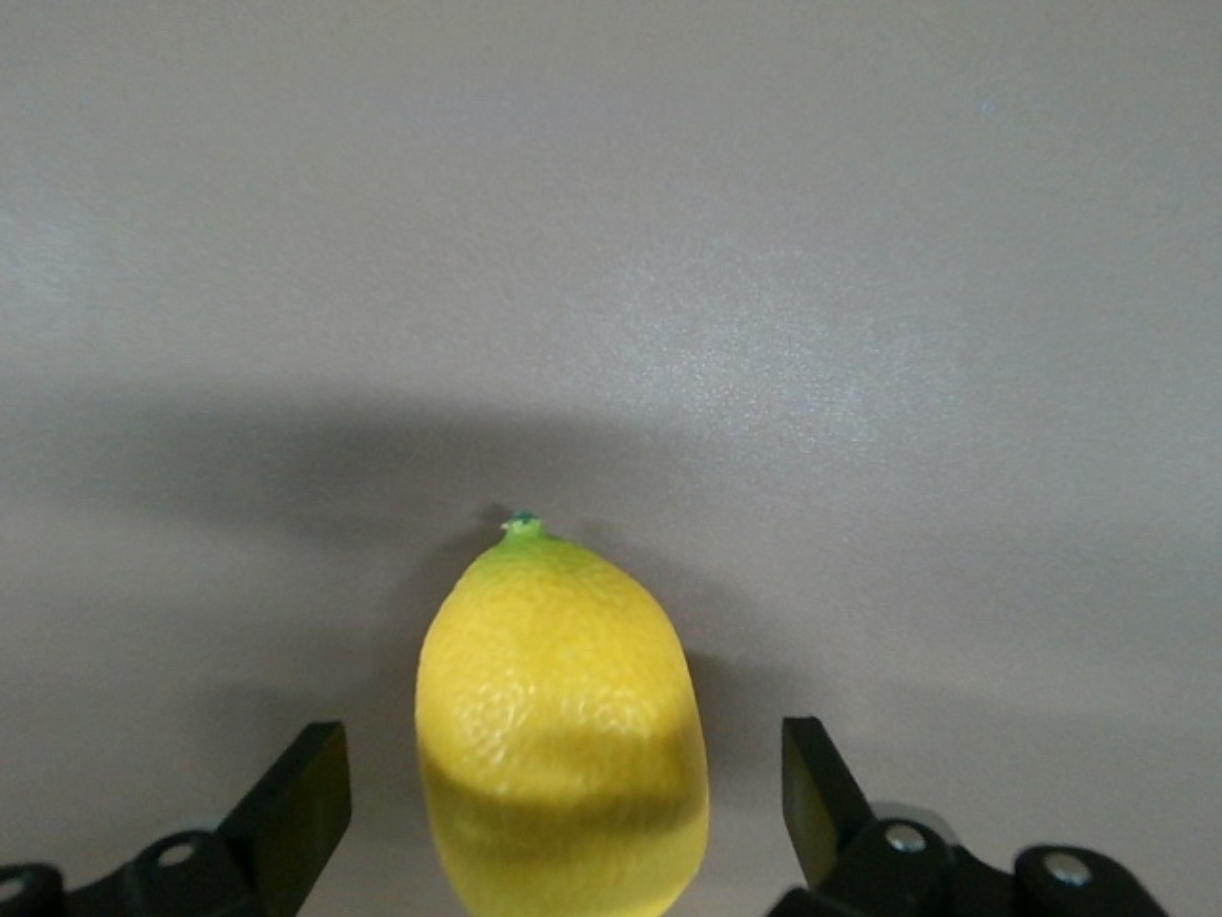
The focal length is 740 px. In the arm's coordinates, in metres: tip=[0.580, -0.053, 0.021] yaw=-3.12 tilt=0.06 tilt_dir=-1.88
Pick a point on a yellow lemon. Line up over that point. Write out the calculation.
Yellow lemon: at (562, 736)
Spot straight below the gripper: (567, 730)
Offset right in the image ≈ 0.000 m
Offset up in the image ≈ 0.013 m
Image right, in the arm's axes = (cos(yaw), sin(yaw)) = (cos(-3.12), sin(-3.12)) = (-1.000, -0.022)
Image up, in the arm's axes = (-sin(yaw), cos(yaw)) = (0.022, -1.000)
Move = offset right * image right + offset up * image up = 0.000 * (-1.000, -0.022) + 0.013 * (0.022, -1.000) = (0.000, -0.013) m
Target = tip + move = (0.580, -0.053) + (0.000, -0.013) = (0.580, -0.066) m
Length of the move = sqrt(0.000^2 + (-0.013)^2) = 0.013 m
Lined up before the move (within 0.02 m)? 0.013 < 0.02, so yes
